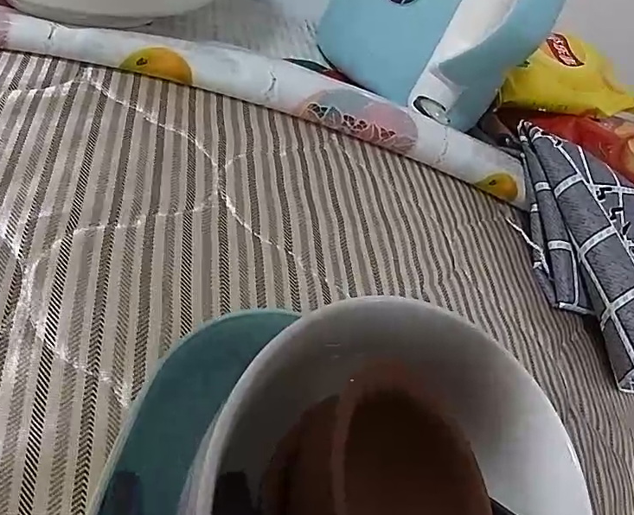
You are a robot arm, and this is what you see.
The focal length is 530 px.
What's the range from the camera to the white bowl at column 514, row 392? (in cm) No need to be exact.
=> Roughly 15 centimeters
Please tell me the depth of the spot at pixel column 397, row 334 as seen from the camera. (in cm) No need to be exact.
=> Roughly 14 centimeters
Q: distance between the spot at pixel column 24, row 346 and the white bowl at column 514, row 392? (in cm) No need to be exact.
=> Roughly 16 centimeters
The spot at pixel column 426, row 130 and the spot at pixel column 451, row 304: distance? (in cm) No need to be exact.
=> Roughly 12 centimeters
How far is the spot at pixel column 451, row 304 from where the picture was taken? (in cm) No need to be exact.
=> Roughly 28 centimeters
